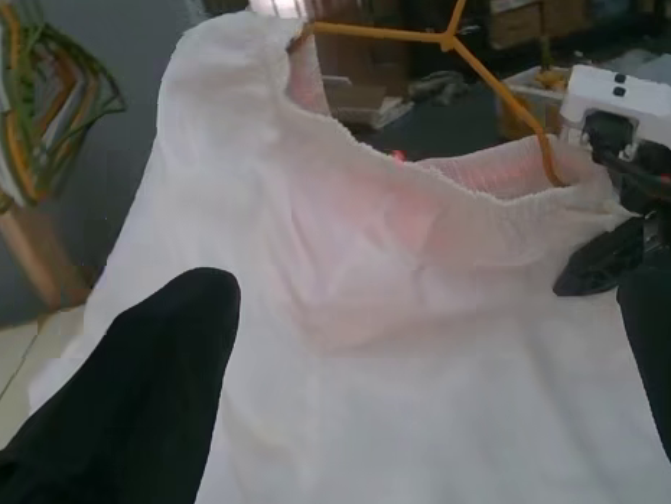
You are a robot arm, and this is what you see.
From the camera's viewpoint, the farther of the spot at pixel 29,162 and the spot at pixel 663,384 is the spot at pixel 29,162.
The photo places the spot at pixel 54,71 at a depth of 54.5 cm.
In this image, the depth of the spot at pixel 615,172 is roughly 26.3 cm.
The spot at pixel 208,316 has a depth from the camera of 8.9 cm.
